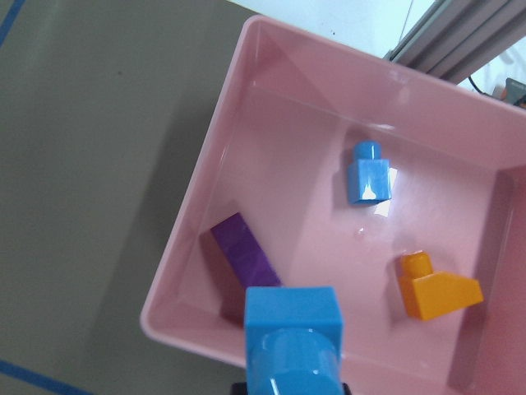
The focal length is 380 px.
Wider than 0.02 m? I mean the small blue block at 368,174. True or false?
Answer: true
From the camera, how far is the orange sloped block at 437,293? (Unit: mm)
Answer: 349 mm
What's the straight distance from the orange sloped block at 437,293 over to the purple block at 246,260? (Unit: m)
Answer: 0.177 m
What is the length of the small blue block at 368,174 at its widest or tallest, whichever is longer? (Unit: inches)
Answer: 2.4 in
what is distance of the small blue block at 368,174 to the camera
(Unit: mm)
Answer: 365 mm
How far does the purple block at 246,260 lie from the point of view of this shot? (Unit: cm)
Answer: 34.8 cm
